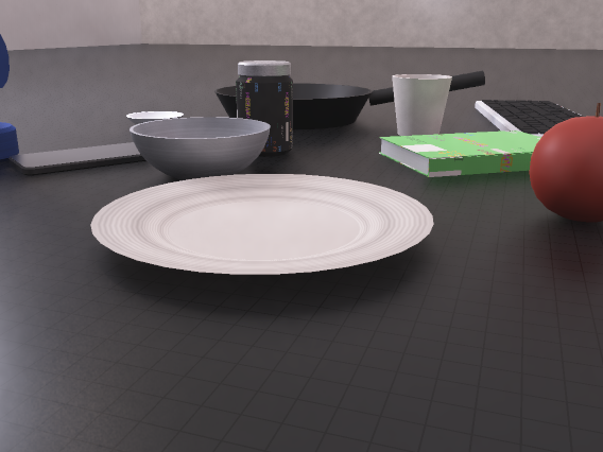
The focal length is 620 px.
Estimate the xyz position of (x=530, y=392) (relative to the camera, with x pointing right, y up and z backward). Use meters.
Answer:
(0.092, -0.067, -0.252)

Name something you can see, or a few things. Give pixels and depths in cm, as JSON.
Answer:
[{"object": "jar", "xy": [268, 101], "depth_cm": 67.4}, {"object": "bowl", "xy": [200, 151], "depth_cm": 54.4}, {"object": "plate", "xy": [262, 224], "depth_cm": 44.9}, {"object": "cup", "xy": [419, 103], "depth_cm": 79.7}]

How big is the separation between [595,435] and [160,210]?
12.99 inches

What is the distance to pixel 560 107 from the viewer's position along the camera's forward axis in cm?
98.7

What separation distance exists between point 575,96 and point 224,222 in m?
1.089

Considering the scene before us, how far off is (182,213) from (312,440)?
0.918 ft

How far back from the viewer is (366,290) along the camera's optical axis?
348 millimetres

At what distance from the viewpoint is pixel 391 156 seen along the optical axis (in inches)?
27.22

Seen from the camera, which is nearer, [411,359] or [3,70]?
[411,359]

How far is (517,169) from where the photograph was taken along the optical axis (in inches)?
24.92

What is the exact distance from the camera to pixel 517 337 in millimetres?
296

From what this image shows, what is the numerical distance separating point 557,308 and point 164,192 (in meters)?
0.306

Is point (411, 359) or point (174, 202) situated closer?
point (411, 359)

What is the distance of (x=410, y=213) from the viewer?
44.4 centimetres

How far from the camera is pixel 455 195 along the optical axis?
0.542 metres

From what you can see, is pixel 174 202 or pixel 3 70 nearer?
pixel 174 202

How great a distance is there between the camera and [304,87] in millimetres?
1063

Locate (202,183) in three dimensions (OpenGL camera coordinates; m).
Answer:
(-0.084, 0.036, -0.526)
